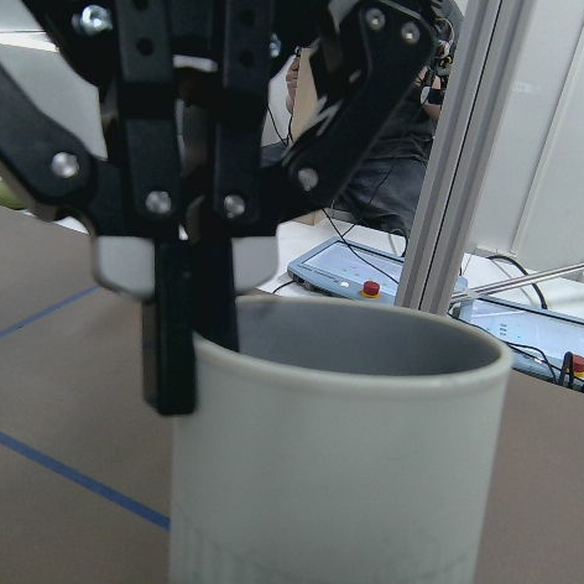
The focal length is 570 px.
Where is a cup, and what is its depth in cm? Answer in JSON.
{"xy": [333, 457], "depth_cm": 11.5}
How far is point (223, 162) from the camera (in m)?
0.131
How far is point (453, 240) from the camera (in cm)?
63.9
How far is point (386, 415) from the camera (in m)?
0.113
